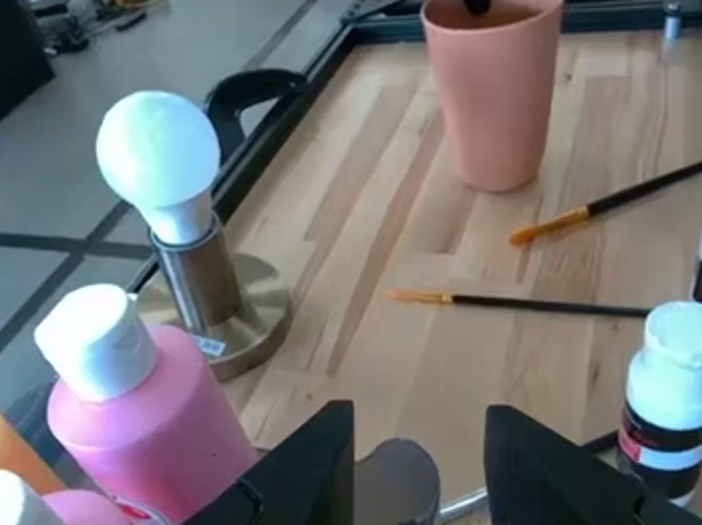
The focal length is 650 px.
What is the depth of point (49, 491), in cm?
22.0
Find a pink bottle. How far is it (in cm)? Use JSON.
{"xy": [129, 399], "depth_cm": 19.2}
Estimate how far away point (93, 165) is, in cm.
253.0
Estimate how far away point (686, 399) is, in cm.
22.8
